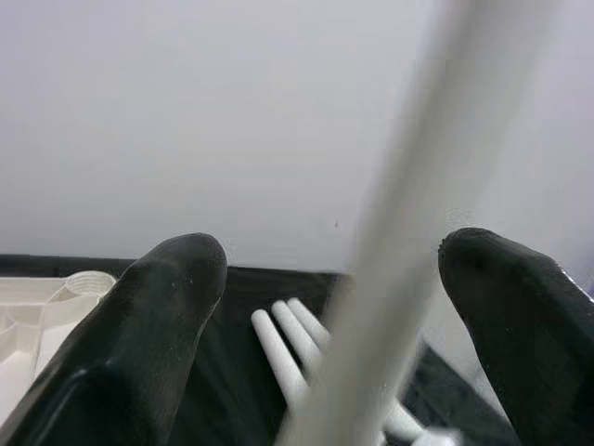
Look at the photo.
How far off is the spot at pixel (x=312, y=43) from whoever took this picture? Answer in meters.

~0.570 m

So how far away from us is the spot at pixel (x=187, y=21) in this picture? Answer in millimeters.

~489 mm

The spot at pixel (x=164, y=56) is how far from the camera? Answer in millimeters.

~497 mm

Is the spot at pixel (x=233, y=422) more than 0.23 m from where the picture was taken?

Yes

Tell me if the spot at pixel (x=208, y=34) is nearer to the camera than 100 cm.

Yes

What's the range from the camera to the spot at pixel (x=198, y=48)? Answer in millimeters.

~510 mm

